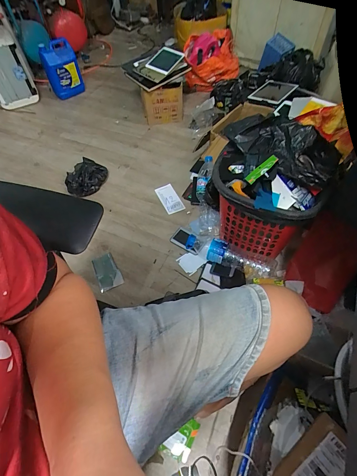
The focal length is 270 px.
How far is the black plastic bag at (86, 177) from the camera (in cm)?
128.3
